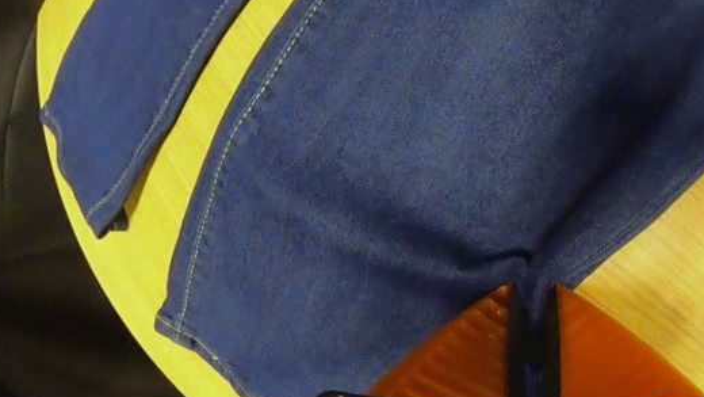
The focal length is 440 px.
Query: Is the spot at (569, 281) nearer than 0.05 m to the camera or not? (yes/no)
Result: No.
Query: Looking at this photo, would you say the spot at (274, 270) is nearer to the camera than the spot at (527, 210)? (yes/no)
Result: No.
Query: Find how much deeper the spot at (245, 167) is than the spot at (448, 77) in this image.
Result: 0.053 m.
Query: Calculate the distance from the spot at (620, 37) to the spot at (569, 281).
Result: 0.082 m.
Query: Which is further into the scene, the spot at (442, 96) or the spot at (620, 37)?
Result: The spot at (442, 96).
